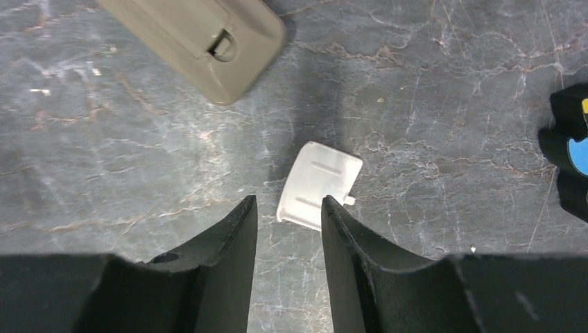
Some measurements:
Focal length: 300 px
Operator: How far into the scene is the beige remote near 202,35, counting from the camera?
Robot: 12.4 centimetres
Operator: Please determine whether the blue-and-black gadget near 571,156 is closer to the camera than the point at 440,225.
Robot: Yes
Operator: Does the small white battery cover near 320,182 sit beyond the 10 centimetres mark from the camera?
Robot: Yes
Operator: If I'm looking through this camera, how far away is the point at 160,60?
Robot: 15.0 centimetres
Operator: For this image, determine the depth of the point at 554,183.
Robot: 16.4 centimetres
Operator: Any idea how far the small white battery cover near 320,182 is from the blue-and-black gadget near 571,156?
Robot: 12.0 centimetres
